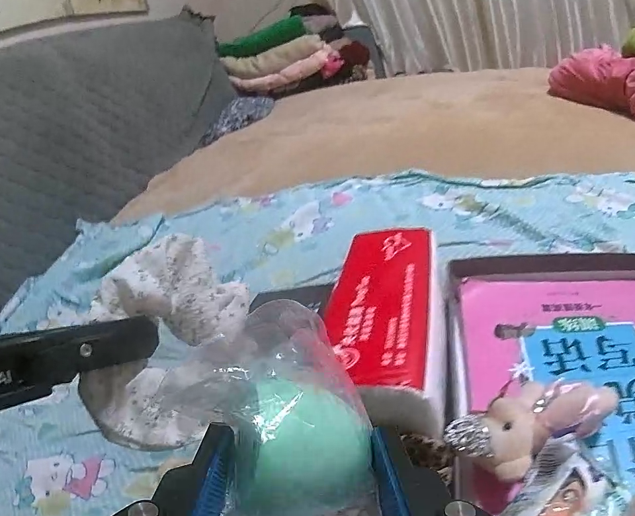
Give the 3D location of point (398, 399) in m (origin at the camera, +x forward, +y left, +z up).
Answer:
(0.193, -0.041, -0.070)

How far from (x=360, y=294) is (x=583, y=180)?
18.54 inches

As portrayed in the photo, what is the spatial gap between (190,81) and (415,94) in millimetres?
857

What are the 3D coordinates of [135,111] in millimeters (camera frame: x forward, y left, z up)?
(1131, 554, 477)

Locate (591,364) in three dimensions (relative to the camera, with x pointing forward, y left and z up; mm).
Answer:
(254, -211, -71)

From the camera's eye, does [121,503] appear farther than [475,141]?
No

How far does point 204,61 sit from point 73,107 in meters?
0.860

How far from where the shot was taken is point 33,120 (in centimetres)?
76.2

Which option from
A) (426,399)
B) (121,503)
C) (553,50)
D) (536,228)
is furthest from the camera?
(553,50)

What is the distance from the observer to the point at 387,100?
1.217 metres

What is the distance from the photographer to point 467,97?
1091 mm

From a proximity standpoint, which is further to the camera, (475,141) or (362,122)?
(362,122)

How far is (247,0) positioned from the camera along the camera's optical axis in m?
2.394

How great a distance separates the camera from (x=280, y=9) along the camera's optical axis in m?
2.430

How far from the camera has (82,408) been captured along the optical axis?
34.9 centimetres

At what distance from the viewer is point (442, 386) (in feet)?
0.743

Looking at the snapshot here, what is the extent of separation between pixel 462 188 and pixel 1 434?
686 mm

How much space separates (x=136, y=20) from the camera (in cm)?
154.1

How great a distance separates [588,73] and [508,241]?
809 millimetres

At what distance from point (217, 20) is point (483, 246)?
8.999ft

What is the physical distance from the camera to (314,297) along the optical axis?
1.063ft

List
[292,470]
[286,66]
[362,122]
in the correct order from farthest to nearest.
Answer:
[286,66] > [362,122] > [292,470]

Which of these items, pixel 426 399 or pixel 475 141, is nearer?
pixel 426 399
